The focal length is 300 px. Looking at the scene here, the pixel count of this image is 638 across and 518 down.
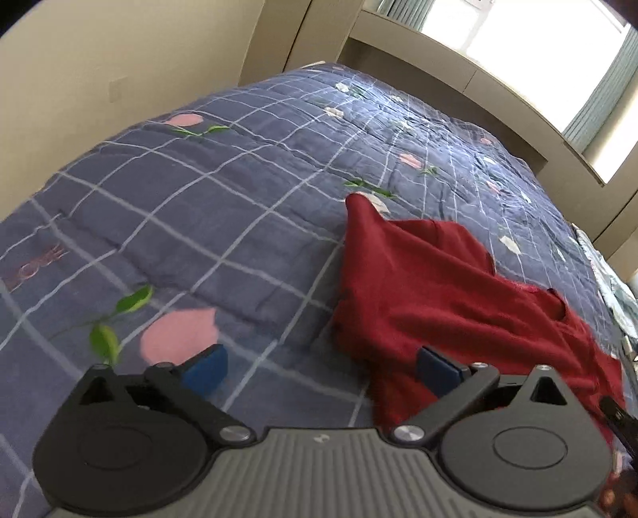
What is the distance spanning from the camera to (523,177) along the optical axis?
2.693 ft

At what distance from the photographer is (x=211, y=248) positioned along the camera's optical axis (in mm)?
198

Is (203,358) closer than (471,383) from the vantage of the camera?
No

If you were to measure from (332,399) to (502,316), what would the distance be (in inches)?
7.02

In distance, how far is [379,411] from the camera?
6.45 inches

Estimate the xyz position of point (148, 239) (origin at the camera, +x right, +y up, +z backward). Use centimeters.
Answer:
(-12.3, 2.6, -18.1)

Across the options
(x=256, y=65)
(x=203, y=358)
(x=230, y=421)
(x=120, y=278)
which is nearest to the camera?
(x=230, y=421)

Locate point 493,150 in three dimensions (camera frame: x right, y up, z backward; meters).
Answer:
(0.596, 0.438, -0.845)

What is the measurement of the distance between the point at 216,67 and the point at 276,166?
1.434m

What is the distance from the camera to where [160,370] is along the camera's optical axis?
8.7cm

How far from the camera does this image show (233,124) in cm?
31.7

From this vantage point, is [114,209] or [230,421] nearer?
[230,421]

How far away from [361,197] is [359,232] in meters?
0.046

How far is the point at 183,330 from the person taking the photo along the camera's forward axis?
154 mm

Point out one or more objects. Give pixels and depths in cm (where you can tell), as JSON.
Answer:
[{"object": "blue checked quilt", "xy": [206, 207], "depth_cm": 21.8}, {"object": "dark red garment", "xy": [443, 286], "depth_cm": 23.9}, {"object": "beige wall", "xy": [100, 80]}]

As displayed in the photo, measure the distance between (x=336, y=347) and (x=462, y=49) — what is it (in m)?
2.255

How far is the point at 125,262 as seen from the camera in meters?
0.164

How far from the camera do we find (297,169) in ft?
0.991
